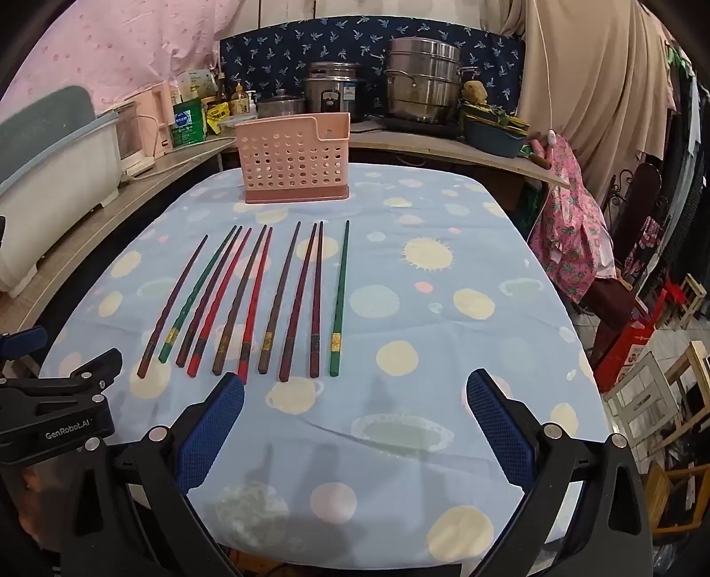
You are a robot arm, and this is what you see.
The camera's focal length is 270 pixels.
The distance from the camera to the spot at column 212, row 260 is 32 cm.
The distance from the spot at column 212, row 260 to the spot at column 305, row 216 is 15 cm.
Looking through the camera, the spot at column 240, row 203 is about 44 cm away.
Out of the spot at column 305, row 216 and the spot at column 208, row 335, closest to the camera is the spot at column 208, row 335.
